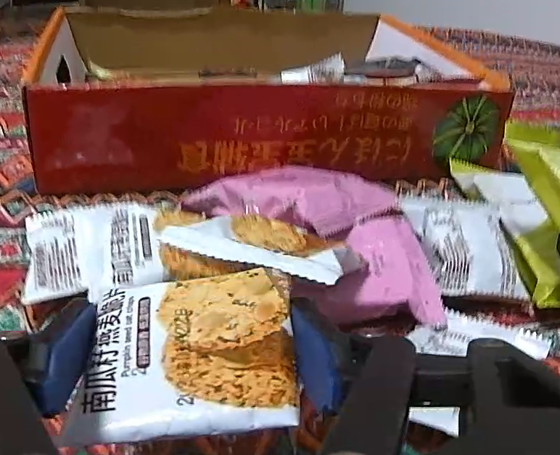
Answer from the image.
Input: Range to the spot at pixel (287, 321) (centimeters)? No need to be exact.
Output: Roughly 14 centimeters
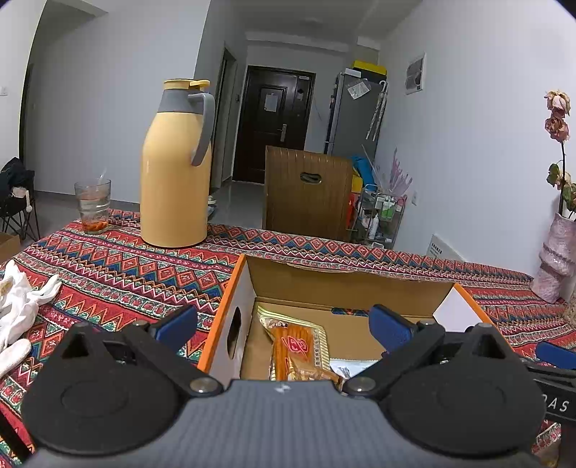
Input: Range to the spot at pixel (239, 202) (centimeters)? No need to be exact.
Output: Roughly 351 centimeters
